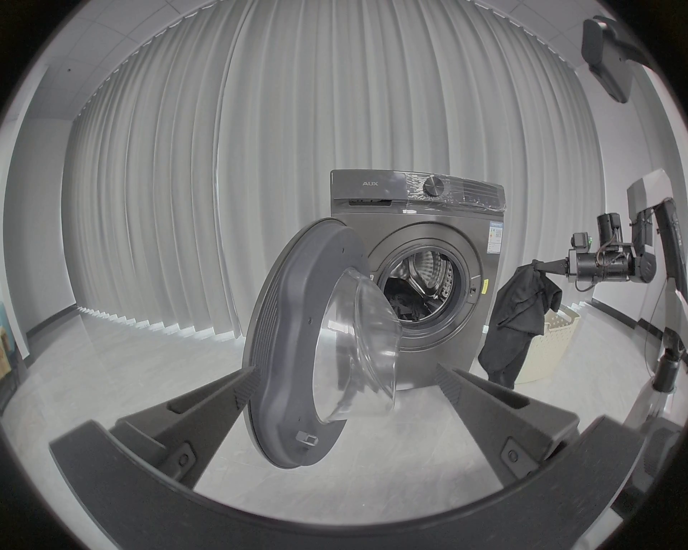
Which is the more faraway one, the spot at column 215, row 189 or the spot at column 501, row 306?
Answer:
spot at column 215, row 189
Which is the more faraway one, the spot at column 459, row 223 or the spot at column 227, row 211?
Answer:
spot at column 227, row 211
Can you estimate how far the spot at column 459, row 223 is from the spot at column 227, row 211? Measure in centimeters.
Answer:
107.8
